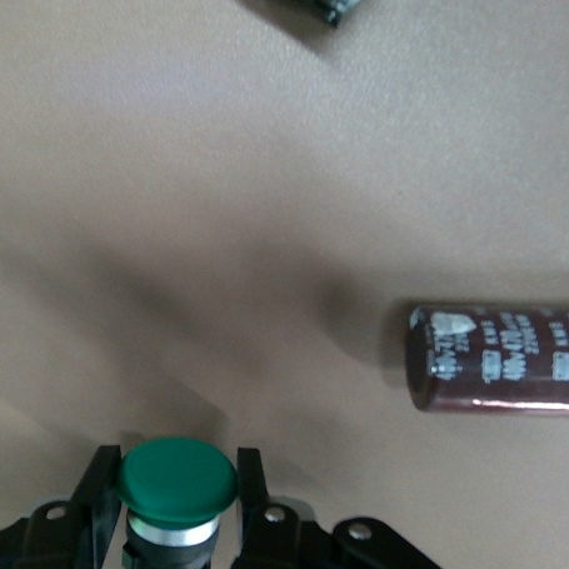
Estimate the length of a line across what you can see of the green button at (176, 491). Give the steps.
True size ≈ 2.8 cm
Edge pixels: (176, 438), (176, 528)
Apparent size = 528 - 438 = 90 px
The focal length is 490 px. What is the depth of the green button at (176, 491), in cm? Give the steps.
Distance from the camera = focal length · true size / apparent size = 490 · 2.8 / 90 = 15.2 cm
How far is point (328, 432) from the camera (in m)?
0.16
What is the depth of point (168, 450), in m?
0.15
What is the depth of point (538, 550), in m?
0.16
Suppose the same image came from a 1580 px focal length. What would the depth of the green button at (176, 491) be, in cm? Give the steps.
Distance from the camera = focal length · true size / apparent size = 1580 · 2.8 / 90 = 49.2 cm
